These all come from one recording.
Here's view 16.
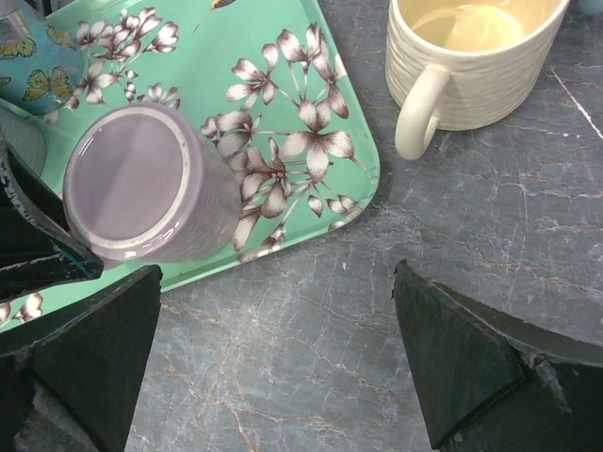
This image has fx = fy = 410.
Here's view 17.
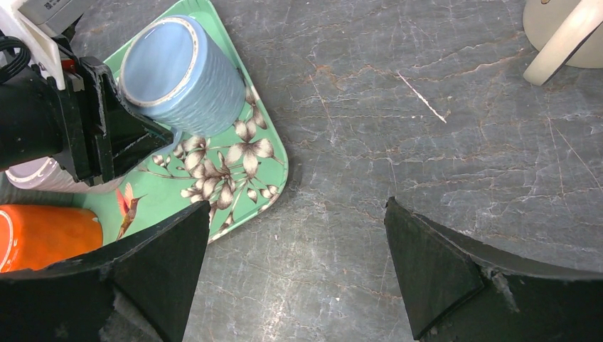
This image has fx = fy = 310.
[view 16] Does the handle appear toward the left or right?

right

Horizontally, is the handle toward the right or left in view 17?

right

